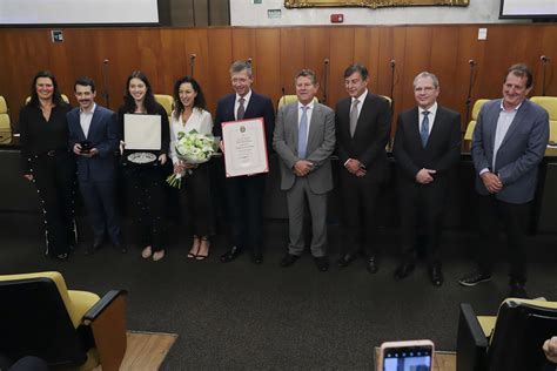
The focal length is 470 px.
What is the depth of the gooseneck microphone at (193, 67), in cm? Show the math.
Opposite edges: (193, 53), (191, 77)
Real size across the line of sight ≈ 36.1 cm
Apparent size = √((193 - 191)² + (77 - 53)²) = 24 px
Depth = focal length · real size / apparent size = 470 · 36.1 / 24 = 707.0 cm
